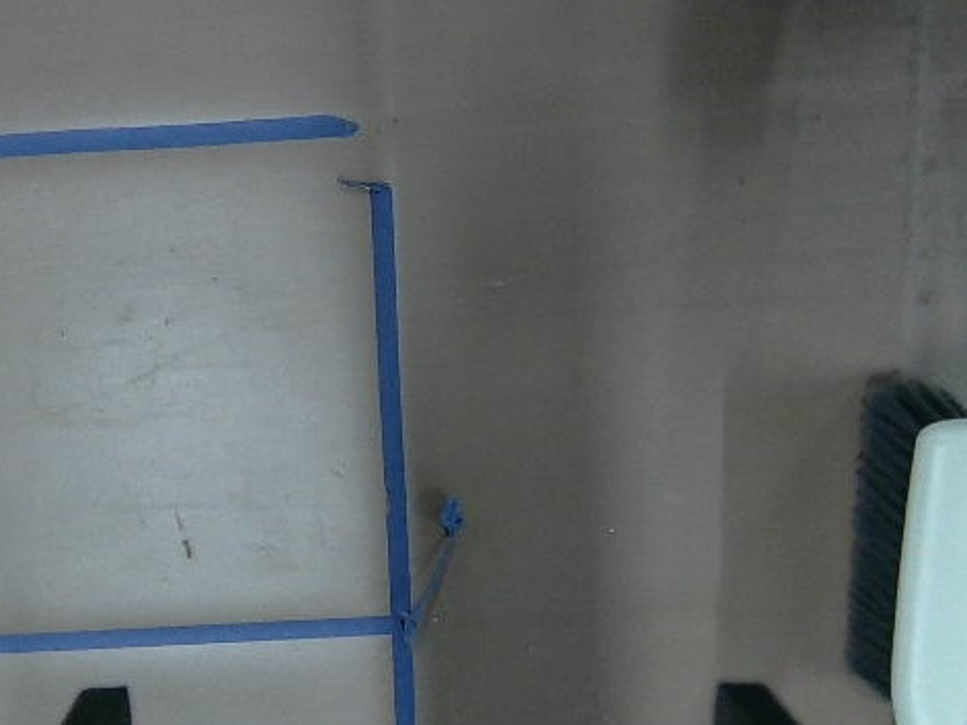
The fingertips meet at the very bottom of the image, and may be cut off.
the brush handle at (959,461) distance from viewpoint (mm): 390
lateral correction for the brush handle at (959,461): right
